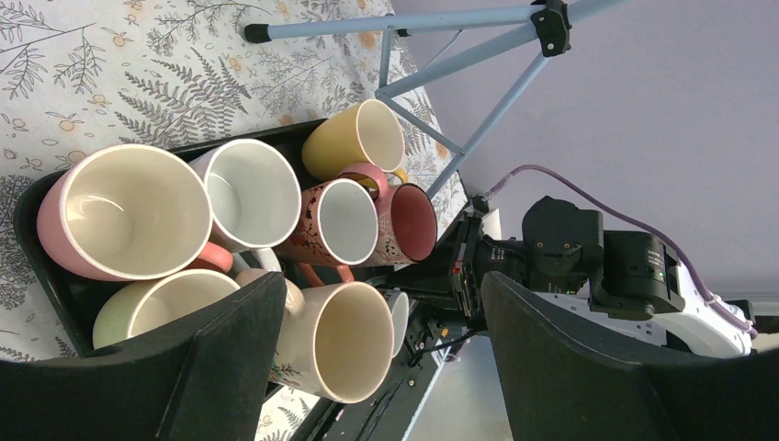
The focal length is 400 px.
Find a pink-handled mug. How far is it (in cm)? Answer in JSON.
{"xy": [404, 207], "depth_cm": 44.4}
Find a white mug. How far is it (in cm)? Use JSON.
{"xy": [333, 346], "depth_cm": 35.2}
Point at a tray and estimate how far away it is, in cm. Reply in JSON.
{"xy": [79, 294], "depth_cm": 28.4}
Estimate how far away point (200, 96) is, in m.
0.380
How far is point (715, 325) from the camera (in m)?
0.421
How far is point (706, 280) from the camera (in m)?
0.747
